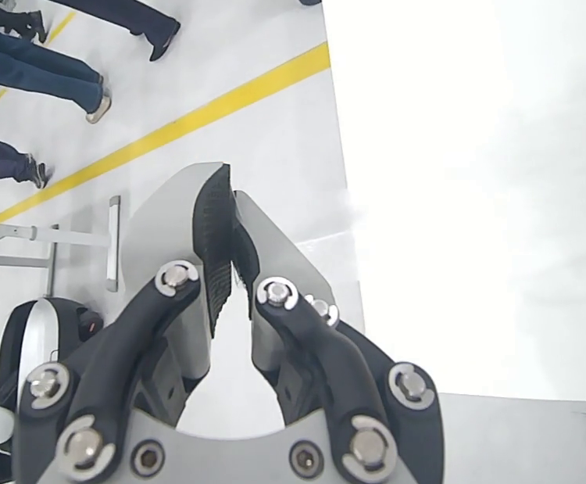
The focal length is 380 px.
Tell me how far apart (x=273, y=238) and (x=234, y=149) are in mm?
1329

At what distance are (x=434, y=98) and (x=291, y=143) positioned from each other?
33.31 inches

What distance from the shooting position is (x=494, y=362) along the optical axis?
0.385m

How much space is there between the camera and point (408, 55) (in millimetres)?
448

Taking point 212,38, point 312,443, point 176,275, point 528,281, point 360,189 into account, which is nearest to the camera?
point 312,443

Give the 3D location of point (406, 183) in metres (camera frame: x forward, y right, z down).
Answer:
(0.444, 0.128, -0.067)

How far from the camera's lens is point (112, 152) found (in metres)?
1.835

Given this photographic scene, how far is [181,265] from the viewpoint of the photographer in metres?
0.091

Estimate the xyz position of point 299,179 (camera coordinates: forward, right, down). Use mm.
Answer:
(1211, 22, -201)

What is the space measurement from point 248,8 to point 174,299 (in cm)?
165.0

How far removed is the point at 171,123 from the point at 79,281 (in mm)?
961

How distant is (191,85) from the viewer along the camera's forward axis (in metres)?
1.557

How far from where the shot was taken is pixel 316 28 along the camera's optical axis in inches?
49.04

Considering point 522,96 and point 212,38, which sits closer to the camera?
point 522,96

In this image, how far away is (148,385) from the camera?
0.257ft

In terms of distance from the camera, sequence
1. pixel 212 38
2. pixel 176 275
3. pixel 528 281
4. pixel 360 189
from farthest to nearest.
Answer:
pixel 212 38, pixel 360 189, pixel 528 281, pixel 176 275

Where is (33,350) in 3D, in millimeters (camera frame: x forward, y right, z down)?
(1488, -1108, 480)

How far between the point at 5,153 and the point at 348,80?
2.465 m

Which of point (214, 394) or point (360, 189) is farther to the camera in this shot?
point (214, 394)

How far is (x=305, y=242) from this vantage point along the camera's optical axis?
45.94 inches

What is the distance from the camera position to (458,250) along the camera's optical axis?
0.413 m

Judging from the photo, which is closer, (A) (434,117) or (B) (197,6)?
(A) (434,117)

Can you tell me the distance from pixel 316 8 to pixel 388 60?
3.258 ft
